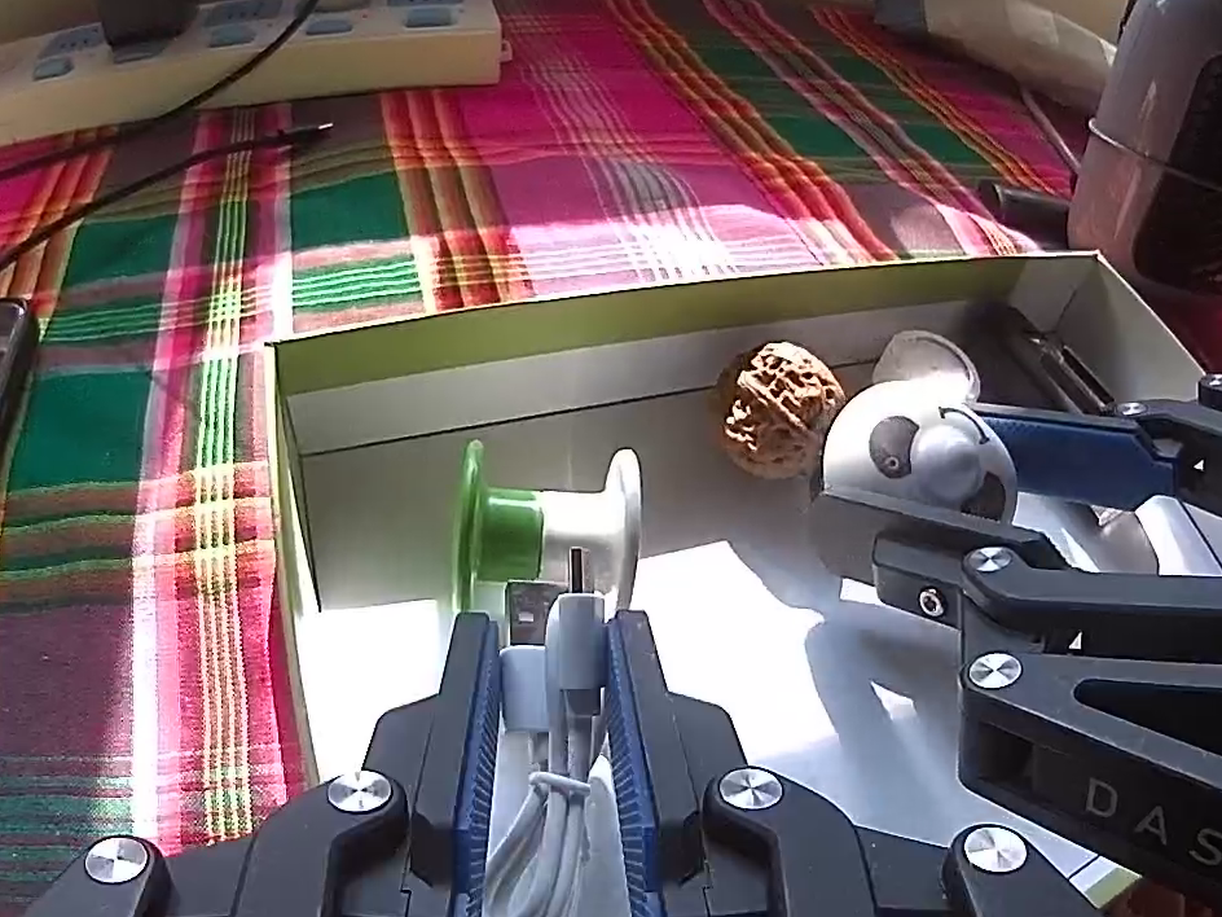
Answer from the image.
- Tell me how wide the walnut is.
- Around 2.6 centimetres.
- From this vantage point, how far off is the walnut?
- Around 16.5 centimetres.
